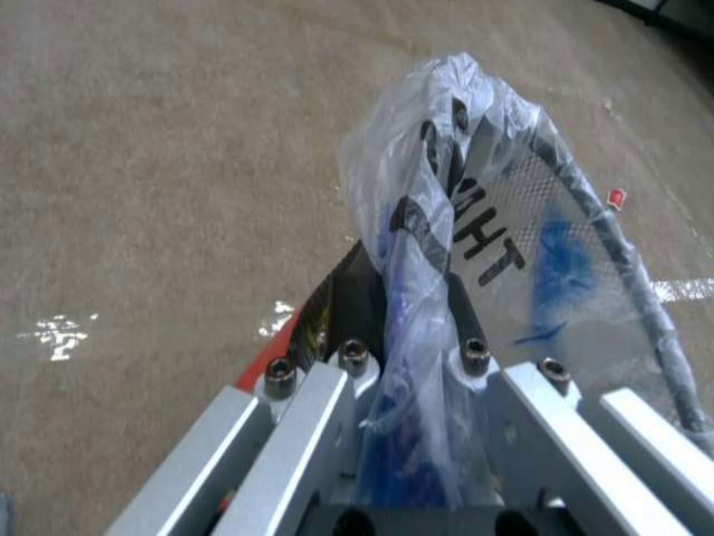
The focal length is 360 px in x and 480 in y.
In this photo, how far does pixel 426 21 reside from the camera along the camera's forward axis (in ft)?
3.54

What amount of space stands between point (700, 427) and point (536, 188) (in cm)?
11.6

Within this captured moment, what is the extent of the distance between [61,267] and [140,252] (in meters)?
0.08

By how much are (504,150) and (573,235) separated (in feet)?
0.19

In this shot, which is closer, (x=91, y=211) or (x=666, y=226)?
(x=91, y=211)

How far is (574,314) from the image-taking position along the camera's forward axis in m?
0.20

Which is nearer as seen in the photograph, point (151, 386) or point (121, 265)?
point (151, 386)

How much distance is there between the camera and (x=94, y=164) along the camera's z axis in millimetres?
505

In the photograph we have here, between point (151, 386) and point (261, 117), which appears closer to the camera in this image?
point (151, 386)

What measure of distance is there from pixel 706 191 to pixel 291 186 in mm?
1445

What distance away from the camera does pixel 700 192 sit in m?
1.21

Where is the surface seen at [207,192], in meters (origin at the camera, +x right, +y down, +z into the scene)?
(-0.226, -0.085, 0.546)

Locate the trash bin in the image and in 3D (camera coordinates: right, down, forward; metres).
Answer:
[513, 246], at (0.086, -0.009, 0.198)

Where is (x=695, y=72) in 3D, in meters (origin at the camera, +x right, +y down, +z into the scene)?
(1.796, -0.773, 1.906)

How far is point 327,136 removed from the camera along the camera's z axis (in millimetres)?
695

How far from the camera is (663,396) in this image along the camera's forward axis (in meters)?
0.18

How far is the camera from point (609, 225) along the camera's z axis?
0.18 m

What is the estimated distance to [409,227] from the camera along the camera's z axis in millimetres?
113
